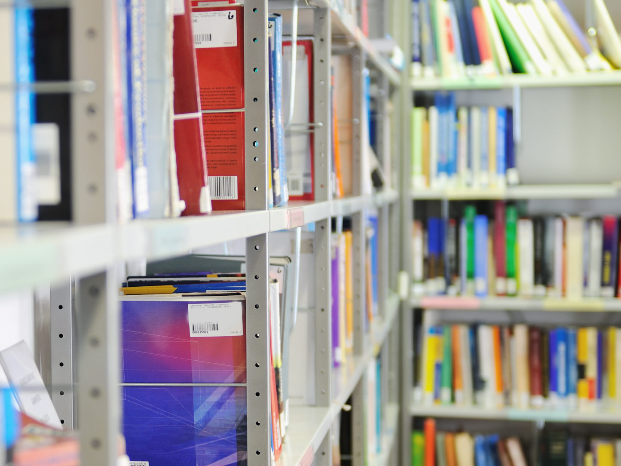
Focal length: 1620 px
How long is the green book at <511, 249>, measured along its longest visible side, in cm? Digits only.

24.1

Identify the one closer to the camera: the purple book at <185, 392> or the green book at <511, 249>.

purple book

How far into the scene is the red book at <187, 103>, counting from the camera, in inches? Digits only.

74.8

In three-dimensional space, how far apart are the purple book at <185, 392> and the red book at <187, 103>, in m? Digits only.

0.457

